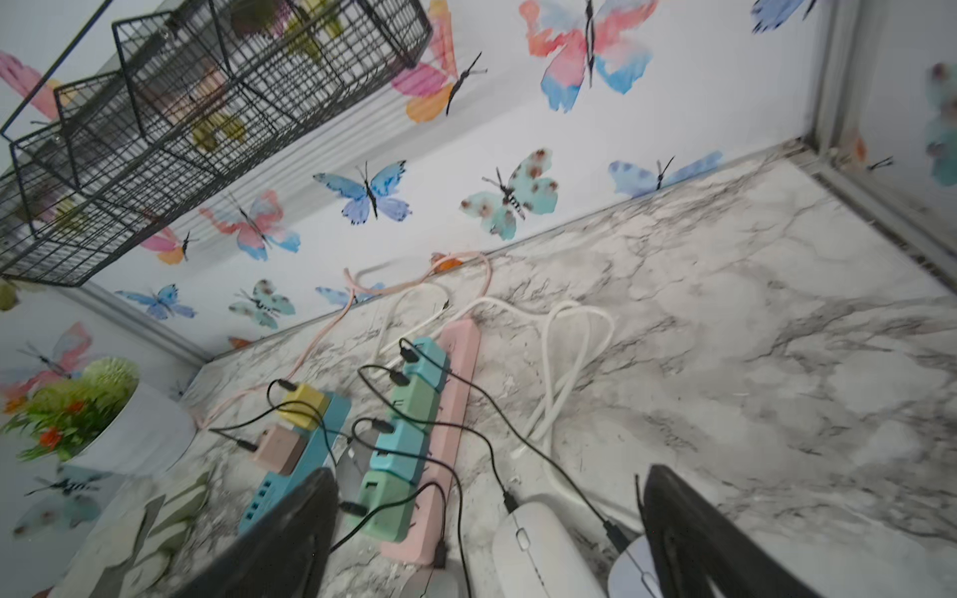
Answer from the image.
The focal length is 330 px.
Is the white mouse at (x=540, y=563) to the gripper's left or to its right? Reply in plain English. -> From what I can see, right.
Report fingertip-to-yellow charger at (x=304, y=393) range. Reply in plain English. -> The yellow charger at (x=304, y=393) is 37.5 cm away.
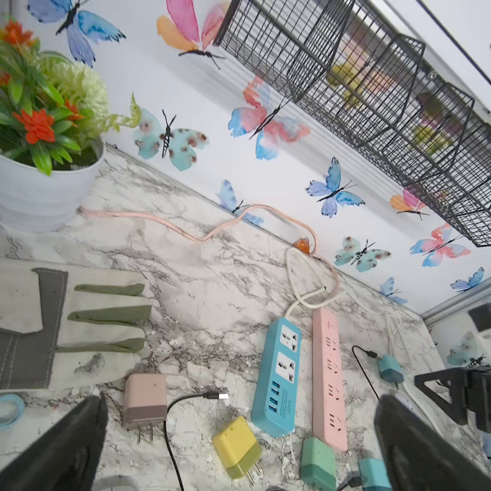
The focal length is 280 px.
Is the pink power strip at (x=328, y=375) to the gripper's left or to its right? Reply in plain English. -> From what I can see, right.
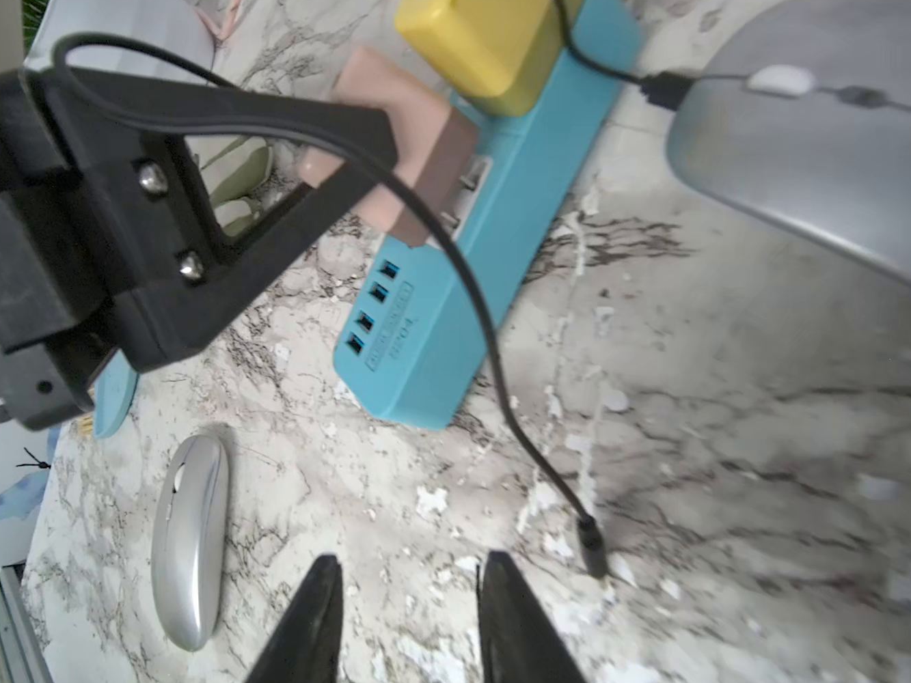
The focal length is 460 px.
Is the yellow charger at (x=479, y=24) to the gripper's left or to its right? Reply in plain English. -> From what I can see, right.
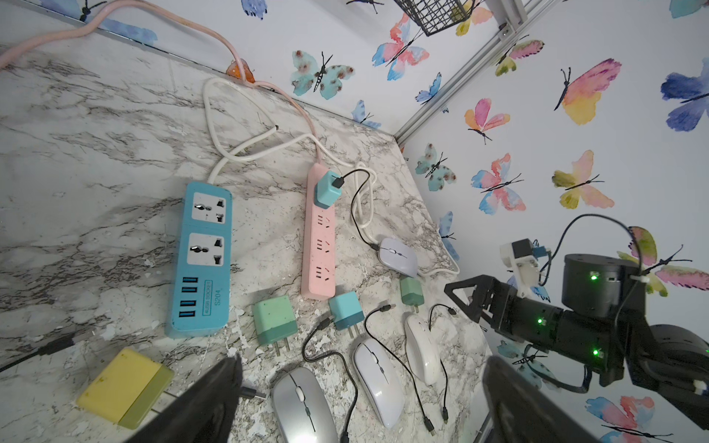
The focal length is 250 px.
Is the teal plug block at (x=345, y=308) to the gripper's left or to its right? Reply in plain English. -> From what I can see, left.
